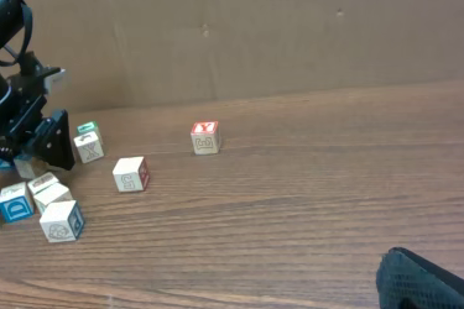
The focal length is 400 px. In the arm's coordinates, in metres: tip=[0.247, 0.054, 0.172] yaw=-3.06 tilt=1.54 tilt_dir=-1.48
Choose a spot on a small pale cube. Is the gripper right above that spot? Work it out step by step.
Small pale cube: at (62, 221)
Going straight down, the gripper lands: below the picture
Gap right in the picture ≈ -0.160 m
Gap up in the picture ≈ 0.238 m
Picture right, in the arm's axes = (cos(yaw), sin(yaw)) = (cos(-3.06), sin(-3.06)) = (-0.997, -0.082)
Picture up, in the arm's axes = (-sin(yaw), cos(yaw)) = (0.082, -0.997)
Move = gap right × picture right + gap up × picture up = -0.160 × (-0.997, -0.082) + 0.238 × (0.082, -0.997) = (0.179, -0.224) m
Target = tip + move = (0.247, 0.054) + (0.179, -0.224) = (0.426, -0.170) m
Length of the move = √(0.179² + (-0.224)²) = 0.287 m
Lined up (within 0.02 m)? 0.287 ≥ 0.02, so no
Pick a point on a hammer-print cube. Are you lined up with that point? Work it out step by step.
Hammer-print cube: at (15, 207)
Going straight down, the gripper lands: below the picture
Gap right in the picture ≈ -0.235 m
Gap up in the picture ≈ 0.291 m
Picture right, in the arm's axes = (cos(yaw), sin(yaw)) = (cos(-3.06), sin(-3.06)) = (-0.997, -0.082)
Picture up, in the arm's axes = (-sin(yaw), cos(yaw)) = (0.082, -0.997)
Move = gap right × picture right + gap up × picture up = -0.235 × (-0.997, -0.082) + 0.291 × (0.082, -0.997) = (0.258, -0.271) m
Target = tip + move = (0.247, 0.054) + (0.258, -0.271) = (0.505, -0.217) m
Length of the move = √(0.258² + (-0.271)²) = 0.374 m
Lined up (within 0.02 m)? 0.374 ≥ 0.02, so no
